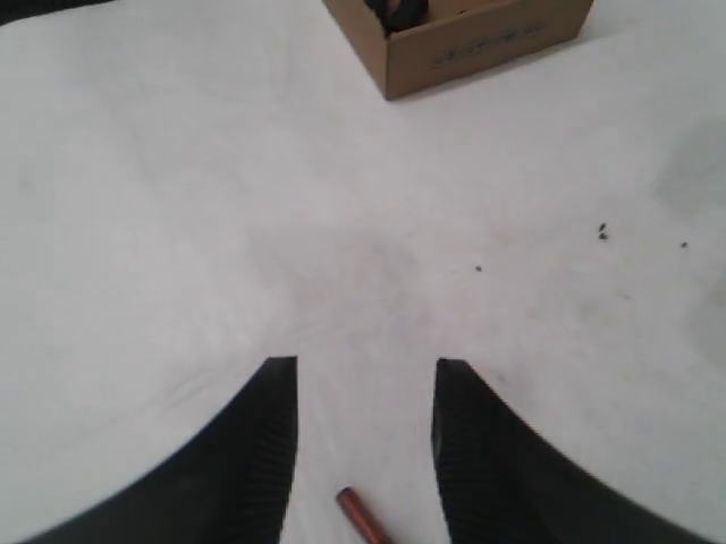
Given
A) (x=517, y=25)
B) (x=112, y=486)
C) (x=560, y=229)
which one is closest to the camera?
(x=112, y=486)

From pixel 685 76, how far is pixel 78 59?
0.414 m

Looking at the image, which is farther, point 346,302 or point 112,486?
point 346,302

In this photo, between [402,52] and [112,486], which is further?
[402,52]

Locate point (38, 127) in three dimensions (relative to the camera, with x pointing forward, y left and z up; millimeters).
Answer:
(344, 198, 73)

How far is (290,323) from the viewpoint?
0.956 feet

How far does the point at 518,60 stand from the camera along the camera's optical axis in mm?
397

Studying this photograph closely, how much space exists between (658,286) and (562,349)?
2.80 inches

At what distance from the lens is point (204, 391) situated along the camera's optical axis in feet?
0.894

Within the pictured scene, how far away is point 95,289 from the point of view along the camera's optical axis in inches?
11.62

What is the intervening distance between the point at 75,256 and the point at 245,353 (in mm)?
109

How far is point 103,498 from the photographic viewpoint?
0.815ft

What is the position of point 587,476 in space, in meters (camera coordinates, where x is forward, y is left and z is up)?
(0.076, -0.030, -0.031)

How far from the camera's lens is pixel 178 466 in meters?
0.076

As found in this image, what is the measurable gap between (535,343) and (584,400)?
3.5cm

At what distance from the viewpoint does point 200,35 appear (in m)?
0.392

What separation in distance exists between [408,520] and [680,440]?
0.137 metres

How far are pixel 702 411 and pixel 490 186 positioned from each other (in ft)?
0.529

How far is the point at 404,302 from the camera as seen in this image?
0.986ft

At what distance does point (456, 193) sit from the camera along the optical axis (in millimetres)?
337

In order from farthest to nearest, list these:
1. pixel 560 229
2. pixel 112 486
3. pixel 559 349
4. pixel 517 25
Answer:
pixel 517 25, pixel 560 229, pixel 559 349, pixel 112 486

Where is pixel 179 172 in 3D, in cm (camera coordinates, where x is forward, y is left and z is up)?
(33.4, 10.9, 4.5)

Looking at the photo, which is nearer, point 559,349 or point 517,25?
point 559,349
